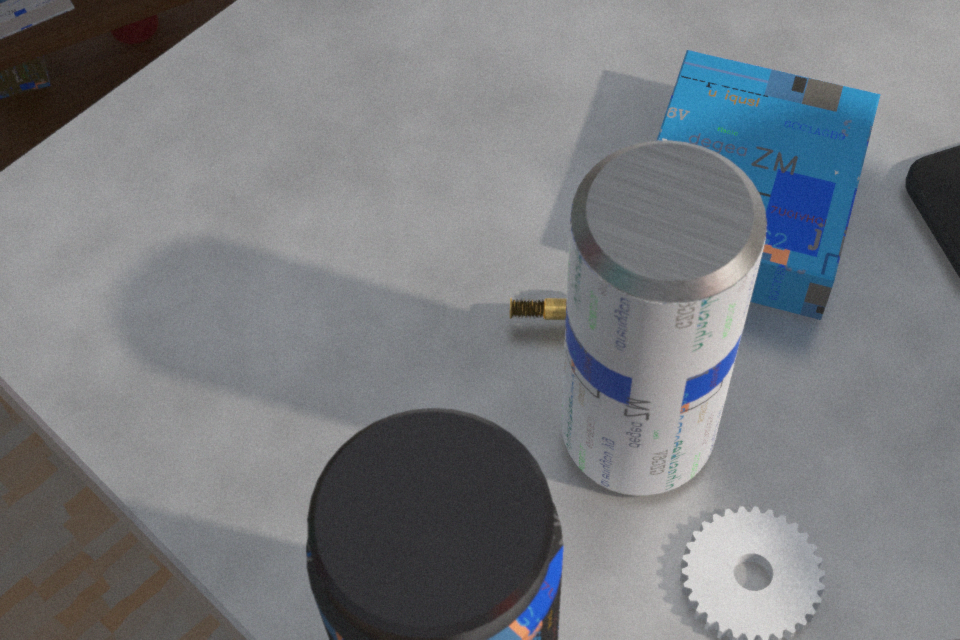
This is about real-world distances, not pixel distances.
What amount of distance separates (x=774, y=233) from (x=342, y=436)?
0.548 feet

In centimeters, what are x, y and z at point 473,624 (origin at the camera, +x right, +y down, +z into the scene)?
(-0.2, 7.0, 34.2)

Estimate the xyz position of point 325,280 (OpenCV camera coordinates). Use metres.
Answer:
(-0.057, -0.015, 0.549)

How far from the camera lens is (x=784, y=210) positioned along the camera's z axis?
1.724ft

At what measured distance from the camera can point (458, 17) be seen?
0.613 m

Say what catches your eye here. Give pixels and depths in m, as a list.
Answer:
- can [655, 311]: 0.394 m
- jar [434, 534]: 0.352 m

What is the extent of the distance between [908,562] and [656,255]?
0.166 metres

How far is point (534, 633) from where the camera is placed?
36.6 cm

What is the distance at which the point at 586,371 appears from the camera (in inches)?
17.46

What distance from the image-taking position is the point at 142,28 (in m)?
1.672

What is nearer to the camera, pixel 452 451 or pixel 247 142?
pixel 452 451

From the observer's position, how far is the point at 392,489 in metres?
0.358

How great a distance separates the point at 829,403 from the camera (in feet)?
1.700

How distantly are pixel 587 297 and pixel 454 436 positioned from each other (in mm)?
67

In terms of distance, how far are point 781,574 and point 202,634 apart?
0.957 m

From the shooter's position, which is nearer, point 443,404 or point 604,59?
point 443,404

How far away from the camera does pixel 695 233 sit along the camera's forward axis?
39.5 cm

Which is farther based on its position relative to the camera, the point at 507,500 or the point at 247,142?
the point at 247,142
